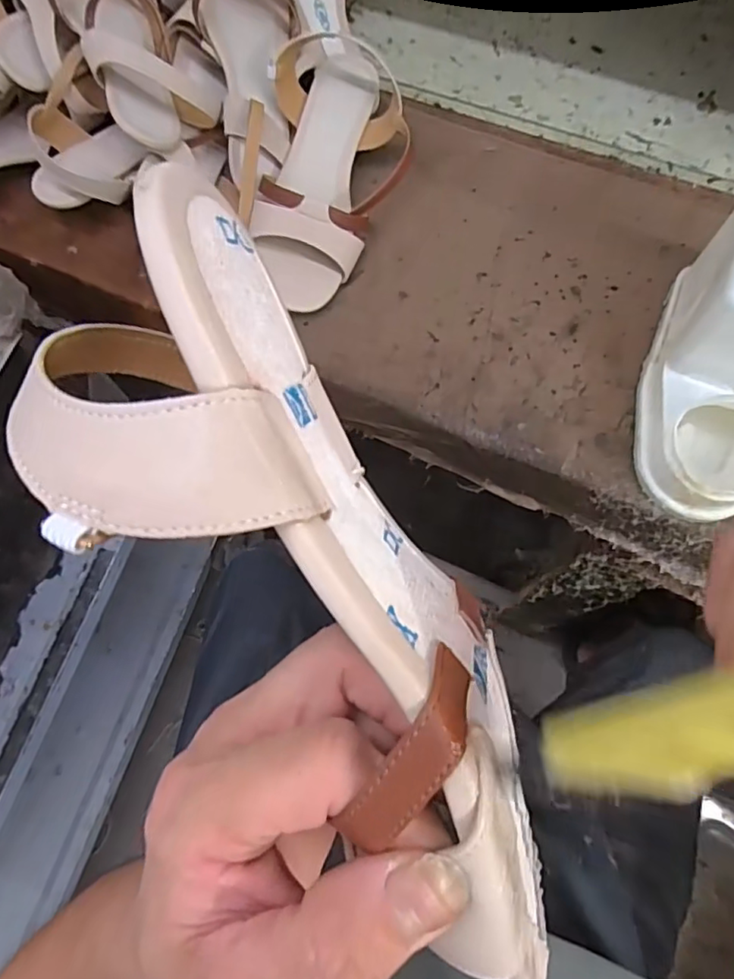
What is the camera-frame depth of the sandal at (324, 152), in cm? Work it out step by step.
Opposite edges: (352, 35), (306, 314)
Physical size parallel to the image plane: about 23.7 cm
Size in pixels = sqrt((352 - 306)^2 + (314 - 35)^2) = 283 px
Focal length: about 570 px
Distance from the camera = focal length * physical size / size in pixels = 570 * 23.7 / 283 = 47.7 cm
